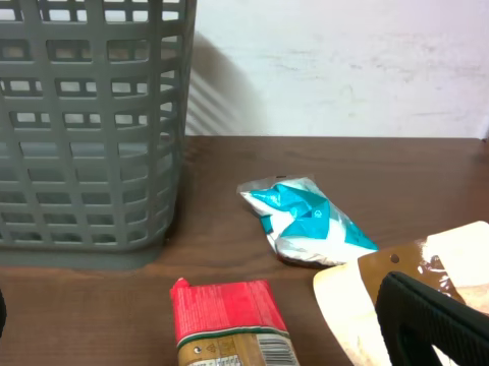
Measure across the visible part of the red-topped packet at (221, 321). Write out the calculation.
Actual span ~ 8.4 cm
Edges: (174, 321), (283, 321)
Span in the image = 283 - 174 = 109 px
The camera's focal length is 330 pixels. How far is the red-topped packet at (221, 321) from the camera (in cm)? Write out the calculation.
Distance = focal length * actual span / span in the image = 330 * 8.4 / 109 = 25.4 cm
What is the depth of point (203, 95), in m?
0.580
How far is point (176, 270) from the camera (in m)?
0.327
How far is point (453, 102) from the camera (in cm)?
57.8
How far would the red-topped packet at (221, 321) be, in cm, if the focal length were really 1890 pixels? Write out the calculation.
Distance = focal length * actual span / span in the image = 1890 * 8.4 / 109 = 145.7 cm
